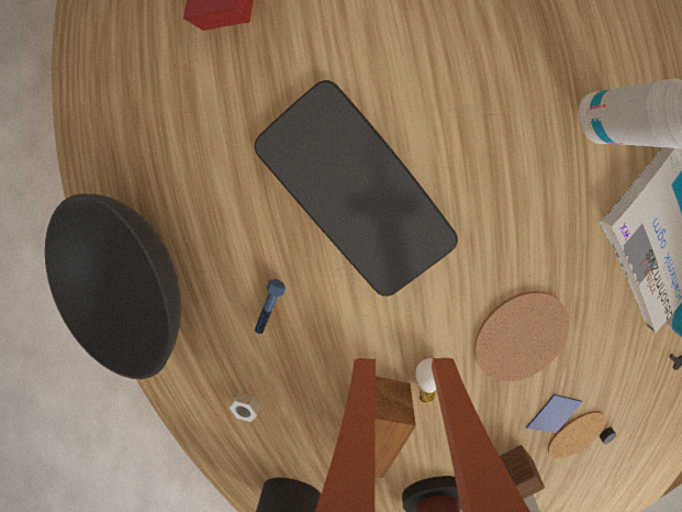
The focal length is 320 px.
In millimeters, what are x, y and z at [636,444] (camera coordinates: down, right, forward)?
(310, 465, 279)

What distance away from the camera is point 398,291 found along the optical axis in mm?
234

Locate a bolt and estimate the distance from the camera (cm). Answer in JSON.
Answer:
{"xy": [269, 303], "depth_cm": 23.8}

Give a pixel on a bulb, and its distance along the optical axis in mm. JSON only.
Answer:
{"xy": [425, 380], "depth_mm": 230}

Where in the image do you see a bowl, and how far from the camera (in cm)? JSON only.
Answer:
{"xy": [113, 284], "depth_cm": 25.9}

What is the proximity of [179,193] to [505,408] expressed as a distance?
1.180ft

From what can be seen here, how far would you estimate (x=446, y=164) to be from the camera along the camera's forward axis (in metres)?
0.202

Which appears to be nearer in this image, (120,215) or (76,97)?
(120,215)

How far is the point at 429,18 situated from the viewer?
0.170 metres

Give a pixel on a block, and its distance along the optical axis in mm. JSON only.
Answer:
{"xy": [391, 421], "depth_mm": 213}

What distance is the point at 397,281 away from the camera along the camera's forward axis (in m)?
0.223

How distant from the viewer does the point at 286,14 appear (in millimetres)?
179

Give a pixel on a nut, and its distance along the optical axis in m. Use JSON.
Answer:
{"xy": [248, 403], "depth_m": 0.274}

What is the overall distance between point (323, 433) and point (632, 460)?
0.548 meters

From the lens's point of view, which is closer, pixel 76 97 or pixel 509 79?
pixel 509 79

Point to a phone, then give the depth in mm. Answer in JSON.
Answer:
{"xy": [356, 188], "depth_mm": 206}

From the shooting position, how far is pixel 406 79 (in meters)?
0.187

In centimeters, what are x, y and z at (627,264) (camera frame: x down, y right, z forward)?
(0.7, 24.7, 19.3)

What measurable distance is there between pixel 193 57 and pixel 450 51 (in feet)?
0.627

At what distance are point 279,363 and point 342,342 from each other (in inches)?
2.47

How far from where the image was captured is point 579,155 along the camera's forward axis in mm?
184

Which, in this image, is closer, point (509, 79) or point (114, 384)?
point (509, 79)

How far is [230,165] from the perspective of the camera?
21.8 centimetres
